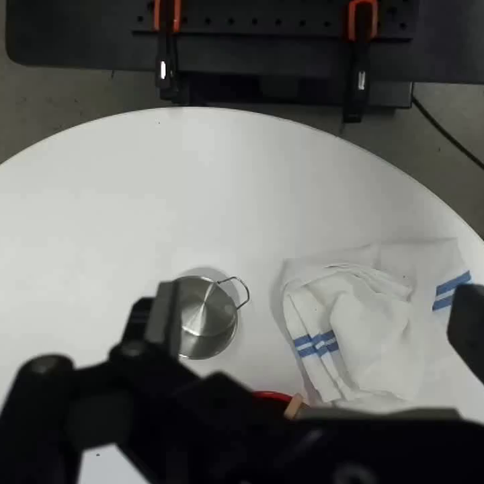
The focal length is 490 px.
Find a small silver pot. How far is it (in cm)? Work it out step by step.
Location: (209, 310)
Edge pixels: (213, 280), (215, 355)
Span in pixels = √((215 - 213)² + (355 - 280)²) = 75 px
Real span ≈ 8.9 cm
Distance from the camera = focal length × real span / span in pixels = 490 × 8.9 / 75 = 58.1 cm
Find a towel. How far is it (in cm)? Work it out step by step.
Location: (368, 294)
Edge pixels: (373, 243), (382, 397)
Span in pixels = √((382 - 373)² + (397 - 243)²) = 154 px
Real span ≈ 16.9 cm
Distance from the camera = focal length × real span / span in pixels = 490 × 16.9 / 154 = 53.8 cm
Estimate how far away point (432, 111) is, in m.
1.21
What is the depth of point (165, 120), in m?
0.59
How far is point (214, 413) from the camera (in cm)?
8.7
